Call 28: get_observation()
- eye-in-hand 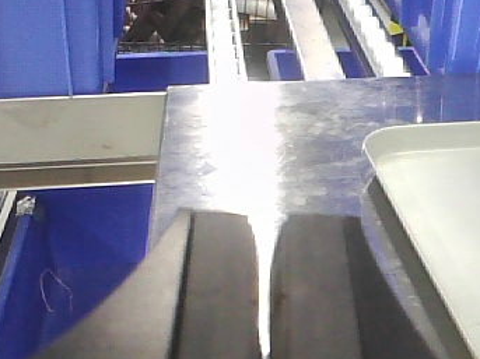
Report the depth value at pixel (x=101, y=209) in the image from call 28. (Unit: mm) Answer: 1140 mm.
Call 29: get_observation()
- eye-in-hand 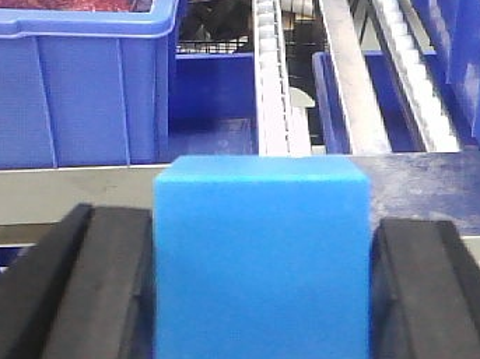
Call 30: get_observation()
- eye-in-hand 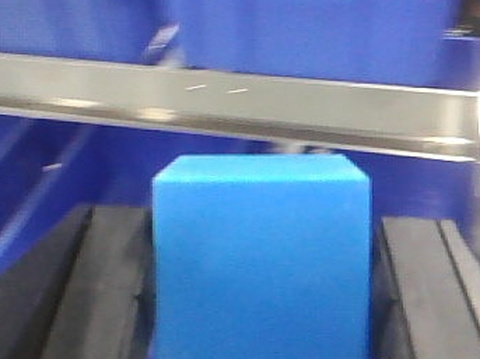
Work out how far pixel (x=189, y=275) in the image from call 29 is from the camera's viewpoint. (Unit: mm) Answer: 110 mm.
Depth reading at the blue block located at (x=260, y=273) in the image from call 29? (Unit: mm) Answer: 110 mm.
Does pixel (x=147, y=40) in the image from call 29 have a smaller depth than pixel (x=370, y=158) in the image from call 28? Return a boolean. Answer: False
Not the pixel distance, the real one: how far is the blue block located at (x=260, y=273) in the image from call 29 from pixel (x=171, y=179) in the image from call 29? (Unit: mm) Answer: 20 mm.
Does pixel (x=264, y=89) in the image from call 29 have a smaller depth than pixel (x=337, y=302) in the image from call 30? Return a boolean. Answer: False
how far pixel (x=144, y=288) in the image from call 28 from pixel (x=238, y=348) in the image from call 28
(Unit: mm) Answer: 17 mm.
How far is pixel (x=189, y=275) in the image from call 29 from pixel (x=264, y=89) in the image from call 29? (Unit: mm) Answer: 659 mm.
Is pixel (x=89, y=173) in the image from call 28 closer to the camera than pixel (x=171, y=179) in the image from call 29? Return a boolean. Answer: False
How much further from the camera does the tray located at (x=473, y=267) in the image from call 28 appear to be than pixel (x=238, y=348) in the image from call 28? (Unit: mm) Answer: 269 mm.
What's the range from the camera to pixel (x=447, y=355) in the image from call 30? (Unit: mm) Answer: 87 mm.
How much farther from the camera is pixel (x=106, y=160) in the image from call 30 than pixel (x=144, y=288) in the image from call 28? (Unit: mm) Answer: 1314 mm.
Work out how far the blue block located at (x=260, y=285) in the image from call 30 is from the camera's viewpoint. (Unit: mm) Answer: 113 mm.
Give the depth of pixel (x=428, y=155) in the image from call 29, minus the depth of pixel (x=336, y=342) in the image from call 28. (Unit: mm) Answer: 525 mm.
